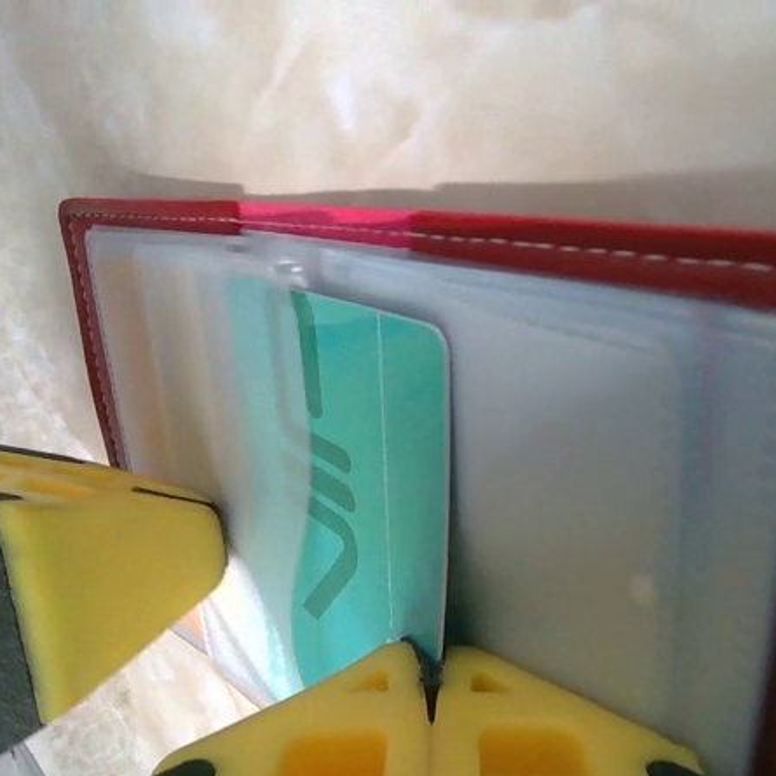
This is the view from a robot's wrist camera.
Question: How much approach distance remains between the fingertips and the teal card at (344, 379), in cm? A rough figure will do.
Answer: I'd say 2cm.

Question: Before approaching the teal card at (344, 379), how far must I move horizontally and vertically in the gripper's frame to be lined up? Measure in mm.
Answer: It's 13mm to the left and 36mm up.

